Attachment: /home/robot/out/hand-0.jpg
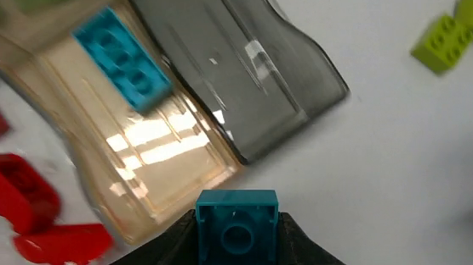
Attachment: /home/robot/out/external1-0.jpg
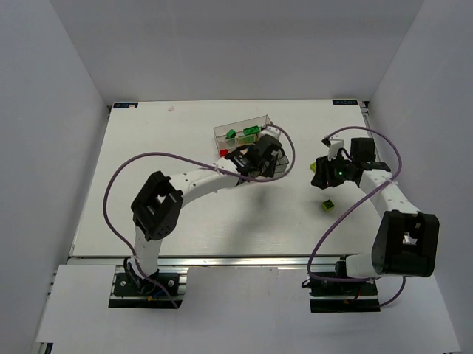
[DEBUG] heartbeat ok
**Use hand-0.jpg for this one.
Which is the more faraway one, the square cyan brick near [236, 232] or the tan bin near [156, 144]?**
The tan bin.

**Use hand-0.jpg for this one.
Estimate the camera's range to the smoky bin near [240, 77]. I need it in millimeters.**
253 mm.

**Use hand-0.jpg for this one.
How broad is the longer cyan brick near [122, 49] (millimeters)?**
31 mm.

